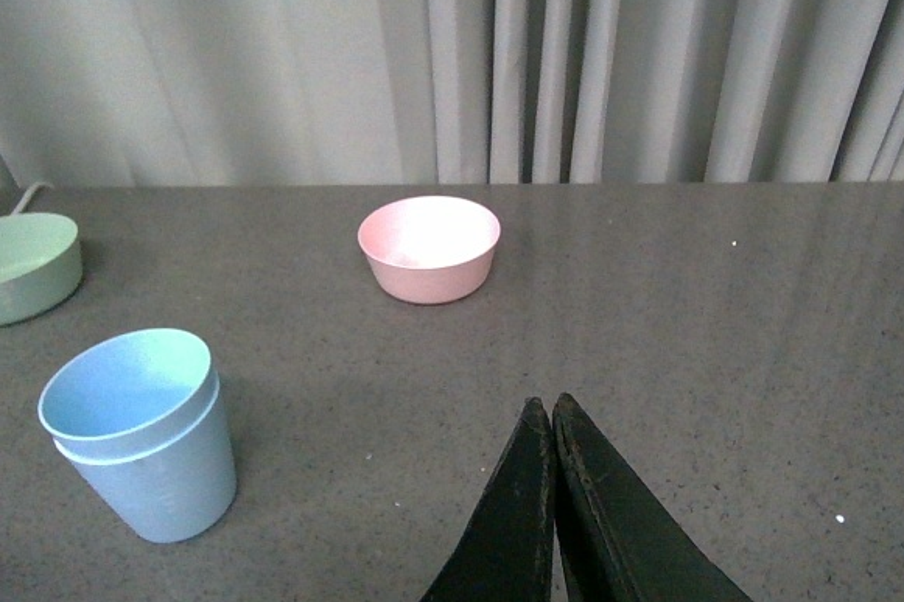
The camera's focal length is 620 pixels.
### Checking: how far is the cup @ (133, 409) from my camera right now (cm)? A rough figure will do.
33 centimeters

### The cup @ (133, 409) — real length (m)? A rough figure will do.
0.11 meters

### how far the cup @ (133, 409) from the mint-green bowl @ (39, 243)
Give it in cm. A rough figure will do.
31 centimeters

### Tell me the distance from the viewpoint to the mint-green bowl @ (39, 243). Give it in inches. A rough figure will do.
21 inches

